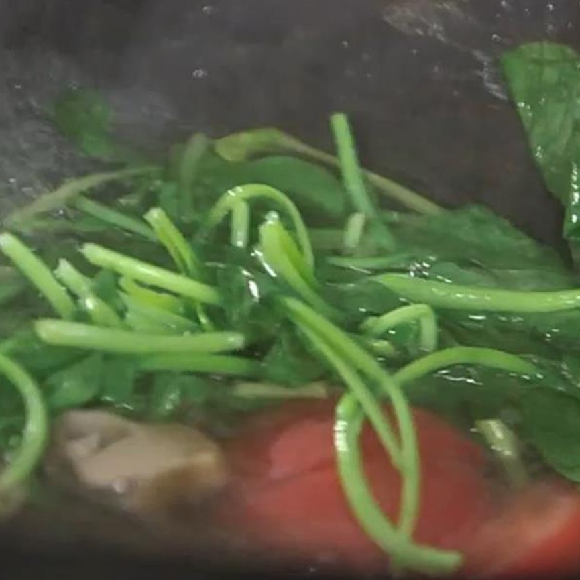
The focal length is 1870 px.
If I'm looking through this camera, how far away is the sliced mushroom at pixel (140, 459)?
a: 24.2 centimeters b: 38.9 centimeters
b
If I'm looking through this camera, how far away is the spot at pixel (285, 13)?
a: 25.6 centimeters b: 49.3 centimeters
b
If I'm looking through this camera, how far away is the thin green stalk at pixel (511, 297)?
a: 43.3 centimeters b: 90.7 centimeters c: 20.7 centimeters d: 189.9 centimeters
a
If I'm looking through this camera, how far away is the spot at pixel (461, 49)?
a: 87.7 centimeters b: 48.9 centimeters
b
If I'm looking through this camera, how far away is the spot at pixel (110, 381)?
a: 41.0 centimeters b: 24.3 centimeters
a
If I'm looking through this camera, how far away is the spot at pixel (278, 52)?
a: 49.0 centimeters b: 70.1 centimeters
a
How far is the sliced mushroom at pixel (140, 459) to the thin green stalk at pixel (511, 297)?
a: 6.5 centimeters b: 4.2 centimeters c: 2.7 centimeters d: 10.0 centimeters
d
